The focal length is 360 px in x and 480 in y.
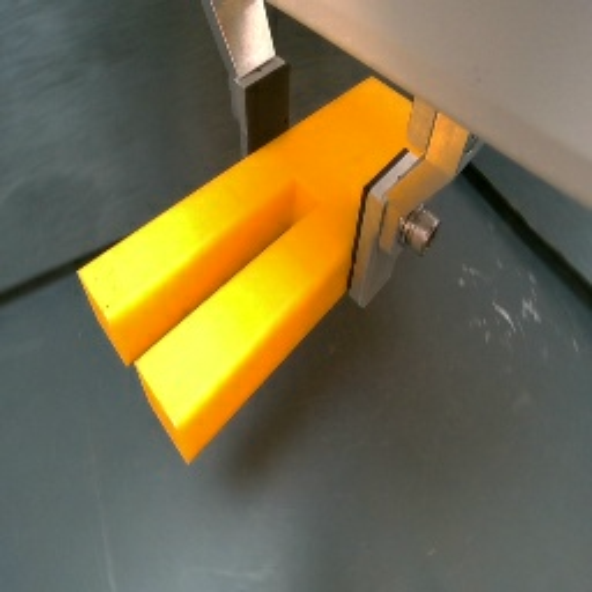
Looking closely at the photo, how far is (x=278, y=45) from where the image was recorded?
228mm

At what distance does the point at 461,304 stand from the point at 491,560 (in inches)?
3.75

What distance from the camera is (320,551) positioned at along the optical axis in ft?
0.476

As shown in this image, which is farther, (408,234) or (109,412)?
(109,412)

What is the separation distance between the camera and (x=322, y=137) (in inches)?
5.75

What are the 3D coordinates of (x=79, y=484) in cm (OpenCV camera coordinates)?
(-9.3, 6.2, 15.9)

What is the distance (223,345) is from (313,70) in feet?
0.619

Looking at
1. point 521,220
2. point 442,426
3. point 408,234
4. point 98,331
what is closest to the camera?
point 408,234

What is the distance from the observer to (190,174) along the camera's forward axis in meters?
0.221

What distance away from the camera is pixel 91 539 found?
0.487 ft

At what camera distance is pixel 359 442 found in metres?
0.165

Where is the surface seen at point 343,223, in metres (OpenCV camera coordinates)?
(0.018, -0.019, 0.122)

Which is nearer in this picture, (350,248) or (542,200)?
(350,248)

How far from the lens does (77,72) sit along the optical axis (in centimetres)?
19.6

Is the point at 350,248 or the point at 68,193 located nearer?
the point at 350,248

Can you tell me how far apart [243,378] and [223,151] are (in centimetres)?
15.4

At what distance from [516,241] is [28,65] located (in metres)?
0.285

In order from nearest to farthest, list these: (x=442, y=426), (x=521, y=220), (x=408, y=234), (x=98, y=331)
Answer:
(x=408, y=234)
(x=442, y=426)
(x=98, y=331)
(x=521, y=220)

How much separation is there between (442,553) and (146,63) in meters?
0.237

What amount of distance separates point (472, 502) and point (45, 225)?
23.9cm

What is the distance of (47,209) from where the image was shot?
19.9cm

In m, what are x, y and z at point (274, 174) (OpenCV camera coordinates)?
(-0.005, -0.034, 0.132)

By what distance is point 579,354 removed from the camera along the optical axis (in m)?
0.183
